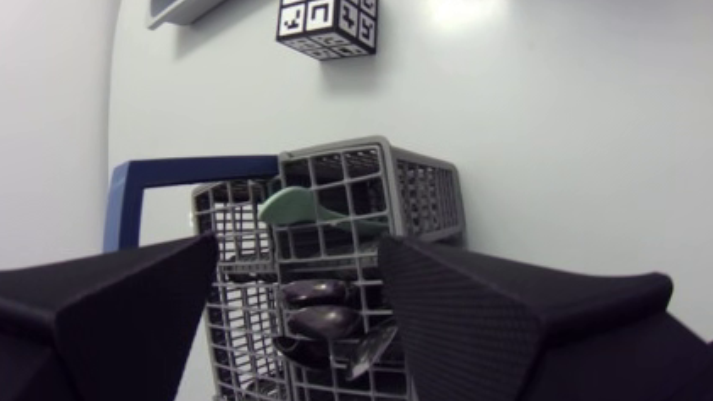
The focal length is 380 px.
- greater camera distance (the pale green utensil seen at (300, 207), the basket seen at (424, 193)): basket
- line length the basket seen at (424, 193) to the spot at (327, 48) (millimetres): 155
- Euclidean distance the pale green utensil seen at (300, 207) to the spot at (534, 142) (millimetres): 166
